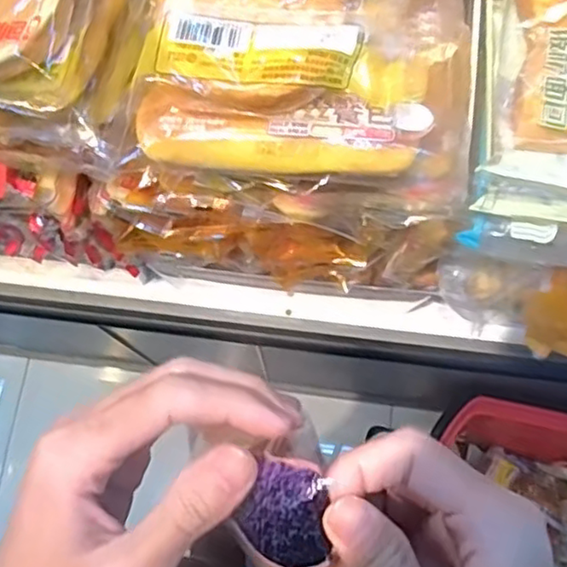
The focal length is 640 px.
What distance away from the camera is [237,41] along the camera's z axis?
313 mm

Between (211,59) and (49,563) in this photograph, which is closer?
(49,563)

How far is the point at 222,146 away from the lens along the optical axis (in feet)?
1.103

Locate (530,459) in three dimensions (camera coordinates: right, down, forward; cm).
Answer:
(45.9, 32.6, 122.4)

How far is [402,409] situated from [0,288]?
34.46 inches

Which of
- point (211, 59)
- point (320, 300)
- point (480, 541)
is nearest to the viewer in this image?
point (480, 541)

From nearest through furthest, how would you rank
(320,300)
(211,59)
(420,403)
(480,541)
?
(480,541), (211,59), (320,300), (420,403)

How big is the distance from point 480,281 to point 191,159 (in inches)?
11.76

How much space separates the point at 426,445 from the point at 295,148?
0.531 feet

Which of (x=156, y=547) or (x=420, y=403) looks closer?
(x=156, y=547)

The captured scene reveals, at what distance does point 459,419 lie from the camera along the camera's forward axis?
1.016 metres

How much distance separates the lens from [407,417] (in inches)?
53.16

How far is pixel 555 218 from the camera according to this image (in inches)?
13.64

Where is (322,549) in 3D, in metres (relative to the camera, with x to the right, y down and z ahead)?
(0.015, 0.100, 0.248)

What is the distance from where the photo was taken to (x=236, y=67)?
308 millimetres

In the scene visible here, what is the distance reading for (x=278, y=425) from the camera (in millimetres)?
247

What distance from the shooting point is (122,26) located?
373 millimetres

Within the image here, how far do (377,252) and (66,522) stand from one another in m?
0.347

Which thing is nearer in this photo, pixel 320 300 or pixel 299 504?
pixel 299 504

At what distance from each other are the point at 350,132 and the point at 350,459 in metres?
0.162

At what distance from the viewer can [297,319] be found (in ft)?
2.414

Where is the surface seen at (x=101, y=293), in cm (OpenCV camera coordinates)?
(-20.8, 1.1, 73.1)

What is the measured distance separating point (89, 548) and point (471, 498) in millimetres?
136
